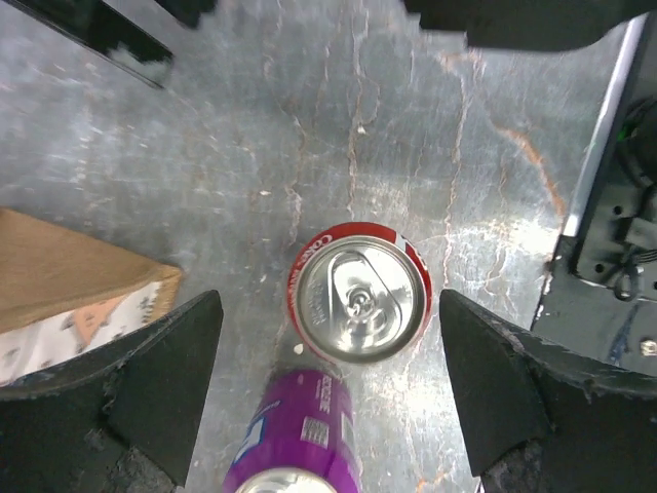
Estimate the distance that separates the purple aluminium can at (298, 449) and the red aluminium can at (359, 282). In millimeters, please. No need to be exact.

I'd say 80 millimeters.

What distance separates the purple aluminium can at (298, 449) from the camera? In millimeters, please. No need to be exact.

It's 177 millimeters away.

teleop here, will the red aluminium can at (359, 282) fit between the pads at 28 millimeters open? Reply YES or NO.

NO.

